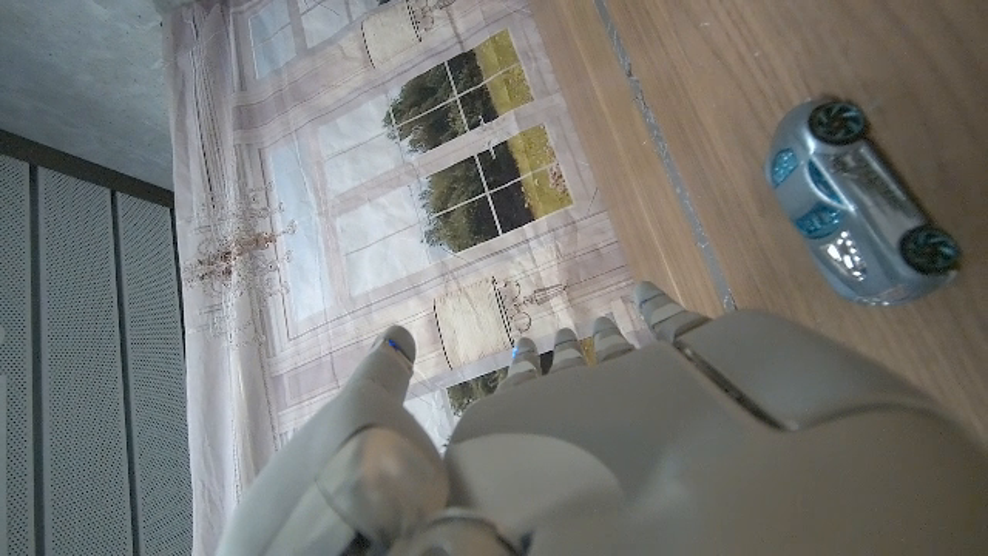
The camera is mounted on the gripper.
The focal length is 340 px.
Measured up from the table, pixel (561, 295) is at eleven centimetres.
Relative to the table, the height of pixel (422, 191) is twenty-eight centimetres.
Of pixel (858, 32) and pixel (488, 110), pixel (488, 110) is higher.
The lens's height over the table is twelve centimetres.
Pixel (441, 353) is thirty-two centimetres above the table.
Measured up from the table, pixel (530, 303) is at sixteen centimetres.
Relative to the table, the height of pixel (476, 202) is nineteen centimetres.
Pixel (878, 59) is zero centimetres above the table.
